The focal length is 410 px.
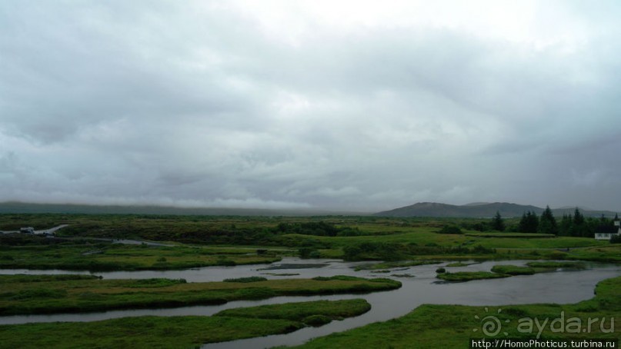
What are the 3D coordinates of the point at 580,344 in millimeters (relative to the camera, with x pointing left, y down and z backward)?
(-17808, 11238, -27344)

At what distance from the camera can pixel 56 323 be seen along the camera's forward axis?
35156mm

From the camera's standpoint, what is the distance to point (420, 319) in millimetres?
35781

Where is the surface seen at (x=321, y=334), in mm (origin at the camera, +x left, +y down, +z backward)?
(-877, 12994, -33750)

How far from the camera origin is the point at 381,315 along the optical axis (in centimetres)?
4012

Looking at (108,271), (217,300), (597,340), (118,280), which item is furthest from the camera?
(108,271)

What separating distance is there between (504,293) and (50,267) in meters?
74.7

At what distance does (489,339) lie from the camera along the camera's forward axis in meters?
28.3

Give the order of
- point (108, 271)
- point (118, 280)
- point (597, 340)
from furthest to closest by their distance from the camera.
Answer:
1. point (108, 271)
2. point (118, 280)
3. point (597, 340)

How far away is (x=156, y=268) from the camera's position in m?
74.4

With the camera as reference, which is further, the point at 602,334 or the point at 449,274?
the point at 449,274

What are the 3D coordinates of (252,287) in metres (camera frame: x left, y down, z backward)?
(7.29, 14.24, -52.38)

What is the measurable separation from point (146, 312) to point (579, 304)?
42.4 m

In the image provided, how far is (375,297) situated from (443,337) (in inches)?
749

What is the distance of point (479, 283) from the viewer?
5781 cm

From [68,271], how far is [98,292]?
28309mm

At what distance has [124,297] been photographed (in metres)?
45.8

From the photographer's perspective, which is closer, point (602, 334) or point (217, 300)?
point (602, 334)

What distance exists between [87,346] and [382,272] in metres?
49.0

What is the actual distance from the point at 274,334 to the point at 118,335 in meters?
12.0

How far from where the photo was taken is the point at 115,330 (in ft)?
109

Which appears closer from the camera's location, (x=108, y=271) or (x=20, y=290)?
(x=20, y=290)

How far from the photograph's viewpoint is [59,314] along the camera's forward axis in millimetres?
40531
